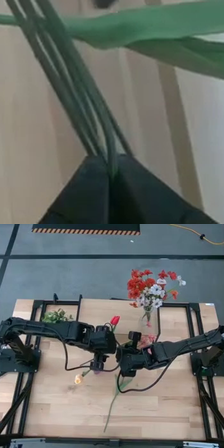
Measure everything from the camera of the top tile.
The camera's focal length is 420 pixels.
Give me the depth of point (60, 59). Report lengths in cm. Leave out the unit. 11.0
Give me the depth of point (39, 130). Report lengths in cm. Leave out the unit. 32.7
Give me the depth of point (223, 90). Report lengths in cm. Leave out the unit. 24.0
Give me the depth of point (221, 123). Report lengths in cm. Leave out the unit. 23.2
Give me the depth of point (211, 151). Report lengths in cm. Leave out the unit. 22.2
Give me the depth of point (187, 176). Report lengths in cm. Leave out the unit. 21.7
